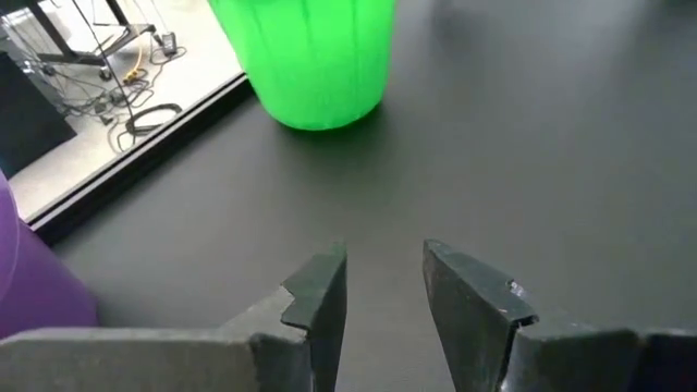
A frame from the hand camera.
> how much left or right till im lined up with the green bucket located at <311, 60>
3.9 centimetres left.
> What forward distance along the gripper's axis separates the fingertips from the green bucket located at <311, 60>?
17.0 centimetres.
